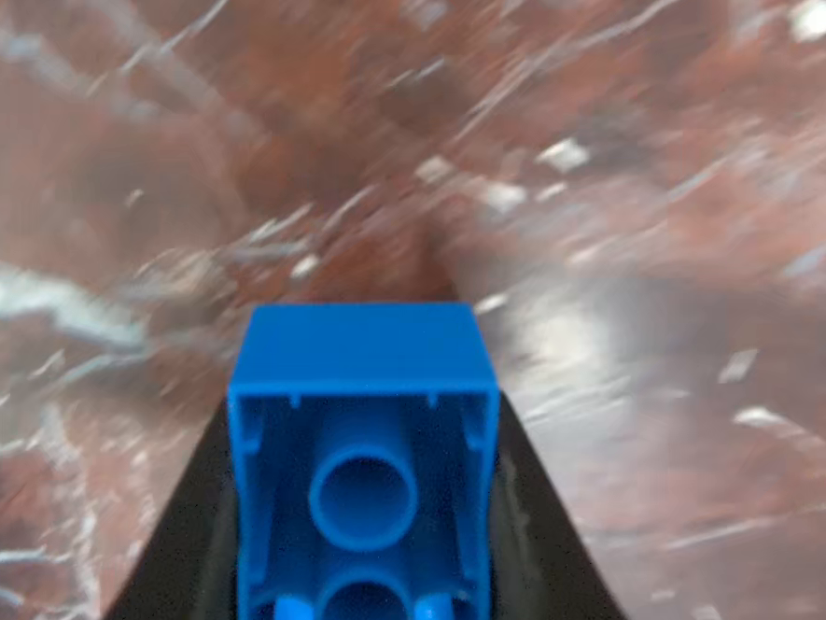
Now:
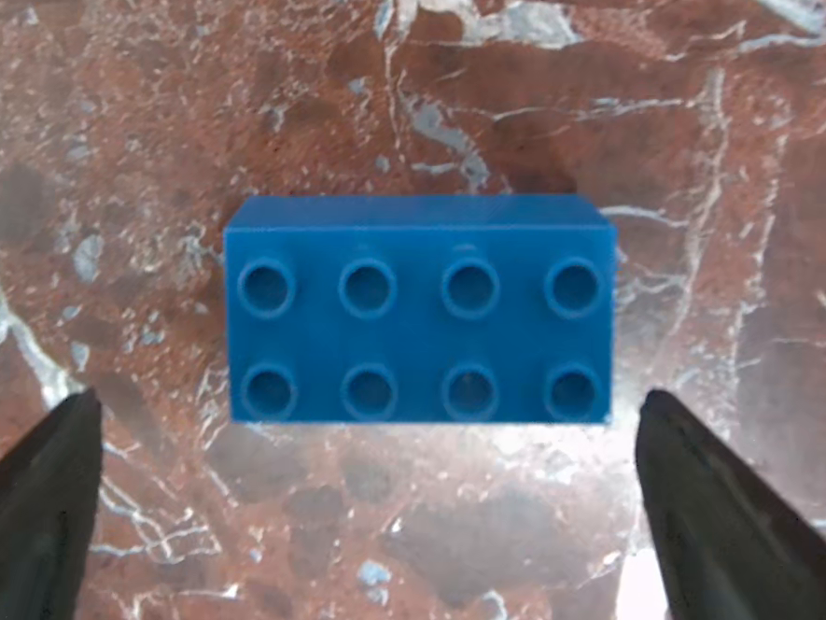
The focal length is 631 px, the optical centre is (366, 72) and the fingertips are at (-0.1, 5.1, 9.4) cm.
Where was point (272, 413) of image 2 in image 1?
out of view
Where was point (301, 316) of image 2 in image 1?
out of view
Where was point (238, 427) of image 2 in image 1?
out of view
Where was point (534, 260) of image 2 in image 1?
out of view
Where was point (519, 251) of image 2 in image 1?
out of view
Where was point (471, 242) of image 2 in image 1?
out of view
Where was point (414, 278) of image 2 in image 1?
out of view
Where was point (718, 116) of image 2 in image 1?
[66, 448]
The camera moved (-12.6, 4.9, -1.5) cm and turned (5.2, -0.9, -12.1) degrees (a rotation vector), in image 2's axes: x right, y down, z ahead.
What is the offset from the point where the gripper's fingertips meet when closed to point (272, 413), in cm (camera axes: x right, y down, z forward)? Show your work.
Match in image 1: out of view, so can't triangulate
Depth ~ 10.1 cm
Right of the camera ~ -1.5 cm
Down from the camera ~ 5.1 cm
Offset = (right, down, depth) - fingertips = (-1.5, 5.1, 10.1) - (-0.1, 5.1, 9.4) = (-1.4, 0.0, 0.7) cm
Would the fingertips close on that exact spot? maybe
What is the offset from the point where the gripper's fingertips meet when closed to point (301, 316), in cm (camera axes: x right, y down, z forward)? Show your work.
Match in image 1: out of view, so can't triangulate
Depth ~ 10.1 cm
Right of the camera ~ -1.0 cm
Down from the camera ~ 3.6 cm
Offset = (right, down, depth) - fingertips = (-1.0, 3.6, 10.1) - (-0.1, 5.1, 9.4) = (-0.9, -1.5, 0.7) cm
Would the fingertips close on that exact spot? maybe
